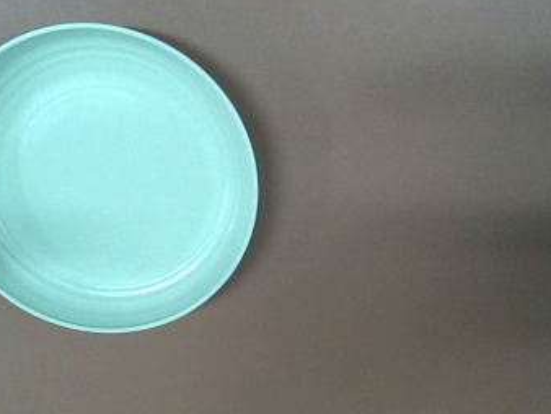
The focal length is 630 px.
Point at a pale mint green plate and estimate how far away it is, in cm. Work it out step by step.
Location: (96, 176)
Edges: (96, 25), (96, 331)
Size in the image = 331 - 25 = 306 px
True size ≈ 19.7 cm
Distance = focal length * true size / size in the image = 630 * 19.7 / 306 = 40.6 cm
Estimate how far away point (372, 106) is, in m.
0.40
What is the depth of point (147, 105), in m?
0.40
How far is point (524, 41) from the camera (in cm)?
39.2
